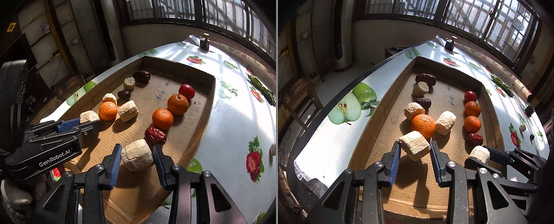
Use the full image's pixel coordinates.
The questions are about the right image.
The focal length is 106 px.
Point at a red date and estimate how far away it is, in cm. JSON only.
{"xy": [474, 139], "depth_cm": 14.6}
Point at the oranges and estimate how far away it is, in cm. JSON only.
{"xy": [423, 125], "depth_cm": 13.2}
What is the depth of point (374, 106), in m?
0.167
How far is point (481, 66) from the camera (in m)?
0.518
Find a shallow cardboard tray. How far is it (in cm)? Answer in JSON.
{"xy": [450, 69], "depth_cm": 24.6}
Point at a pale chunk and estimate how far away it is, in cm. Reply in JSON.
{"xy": [414, 147], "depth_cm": 10.2}
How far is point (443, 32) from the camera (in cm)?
92.1
